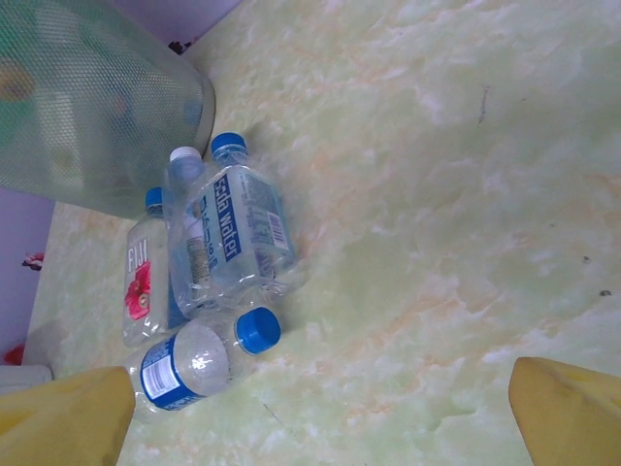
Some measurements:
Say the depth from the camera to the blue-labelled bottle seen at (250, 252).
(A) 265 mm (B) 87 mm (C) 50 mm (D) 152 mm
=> A
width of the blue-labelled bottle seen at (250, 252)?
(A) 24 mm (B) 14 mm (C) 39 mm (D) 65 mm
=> D
